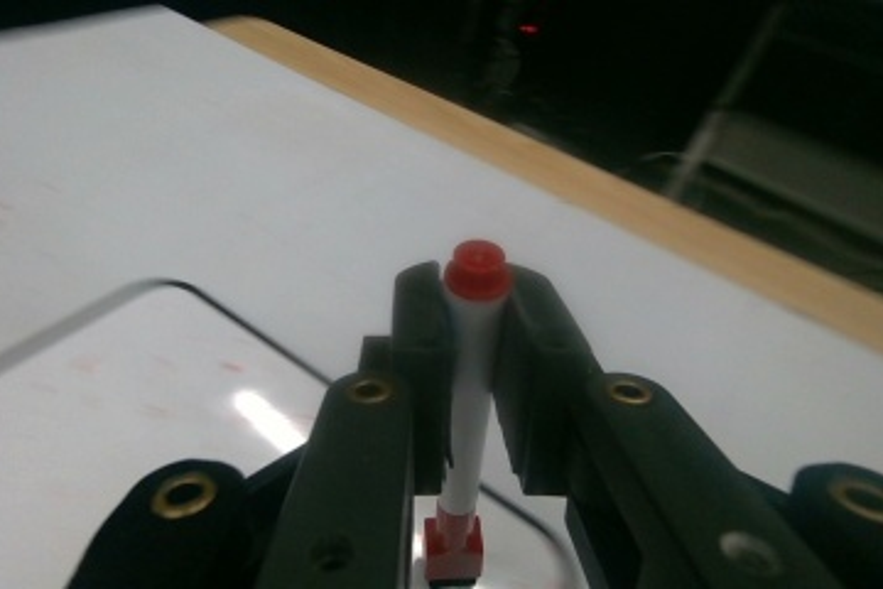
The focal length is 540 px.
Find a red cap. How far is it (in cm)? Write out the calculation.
Location: (477, 268)
Edges: (445, 271), (508, 271)
Size in the image = 508 − 445 = 63 px
True size ≈ 1.1 cm
Distance = focal length × true size / size in the image = 540 × 1.1 / 63 = 9.4 cm
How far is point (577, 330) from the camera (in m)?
0.081
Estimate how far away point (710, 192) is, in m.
1.534
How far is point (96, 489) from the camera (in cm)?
16.4
